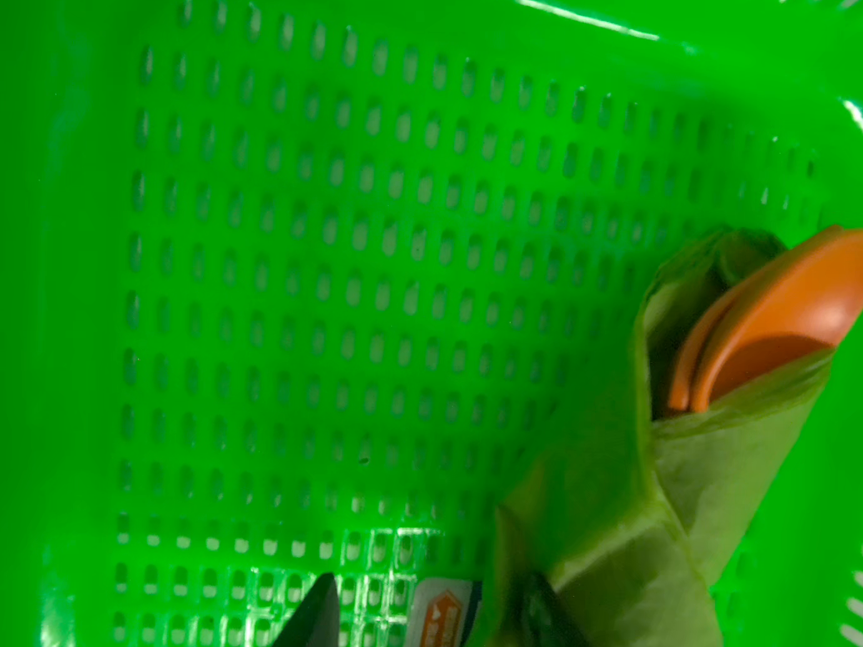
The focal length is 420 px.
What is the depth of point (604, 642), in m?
0.081
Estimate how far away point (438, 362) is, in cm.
10.0
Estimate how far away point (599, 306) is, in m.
0.104
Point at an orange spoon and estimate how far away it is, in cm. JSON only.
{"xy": [792, 314], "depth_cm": 8.4}
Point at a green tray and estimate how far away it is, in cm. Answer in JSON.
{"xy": [251, 252], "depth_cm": 9.0}
